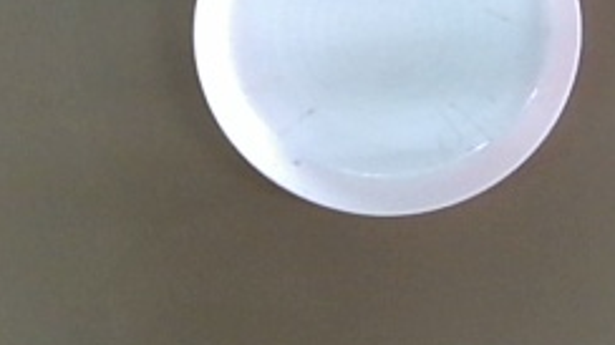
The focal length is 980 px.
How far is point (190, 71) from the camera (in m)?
0.487
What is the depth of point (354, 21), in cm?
48.0
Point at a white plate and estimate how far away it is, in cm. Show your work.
Pixel: (389, 23)
Endpoints: (195, 32), (578, 32)
Size in the image = 578 - 195 = 383 px
Real size ≈ 18.3 cm
Depth = focal length × real size / size in the image = 980 × 18.3 / 383 = 46.8 cm
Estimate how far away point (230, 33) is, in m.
0.475
